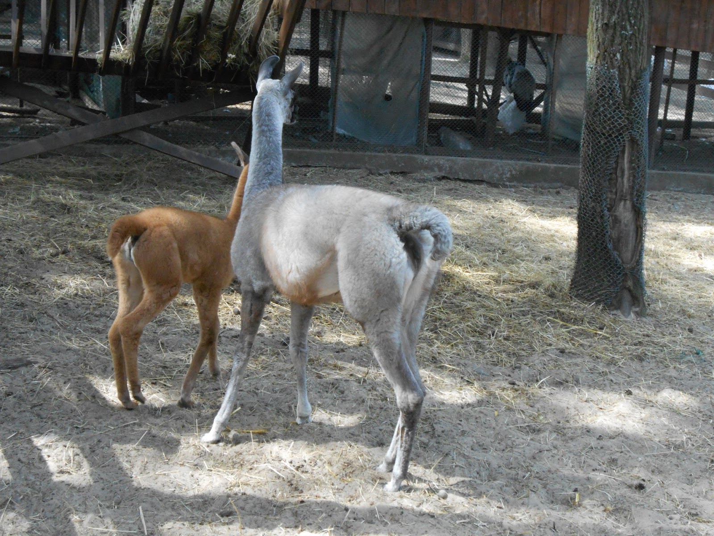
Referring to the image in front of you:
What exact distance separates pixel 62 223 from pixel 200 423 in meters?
3.60

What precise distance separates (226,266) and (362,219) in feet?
3.96

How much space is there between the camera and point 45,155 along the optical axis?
9117mm

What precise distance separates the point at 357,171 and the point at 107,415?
639cm

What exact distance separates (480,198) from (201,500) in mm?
6604

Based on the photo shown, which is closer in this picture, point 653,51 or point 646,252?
point 646,252

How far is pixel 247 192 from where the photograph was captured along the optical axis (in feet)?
13.5

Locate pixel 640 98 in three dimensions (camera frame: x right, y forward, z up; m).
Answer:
(2.25, 5.57, 1.35)

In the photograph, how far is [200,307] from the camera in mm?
4141

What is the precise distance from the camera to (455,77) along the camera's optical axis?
411 inches

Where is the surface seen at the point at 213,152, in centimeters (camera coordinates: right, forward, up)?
(-192, 940, 154)

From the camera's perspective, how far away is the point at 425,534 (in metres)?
3.23

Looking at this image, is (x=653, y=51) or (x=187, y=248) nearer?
(x=187, y=248)

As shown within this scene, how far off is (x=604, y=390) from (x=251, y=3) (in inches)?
212

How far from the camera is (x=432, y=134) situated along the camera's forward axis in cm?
1152

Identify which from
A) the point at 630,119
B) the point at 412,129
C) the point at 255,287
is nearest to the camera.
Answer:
the point at 255,287

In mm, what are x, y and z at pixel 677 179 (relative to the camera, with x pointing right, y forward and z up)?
(4677, 10250, 1294)

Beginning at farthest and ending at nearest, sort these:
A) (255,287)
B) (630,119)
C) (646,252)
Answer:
(646,252)
(630,119)
(255,287)

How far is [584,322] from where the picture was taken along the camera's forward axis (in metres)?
5.69

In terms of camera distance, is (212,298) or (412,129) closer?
(212,298)

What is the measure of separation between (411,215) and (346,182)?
605cm

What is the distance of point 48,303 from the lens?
5172mm

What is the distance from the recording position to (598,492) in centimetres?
369
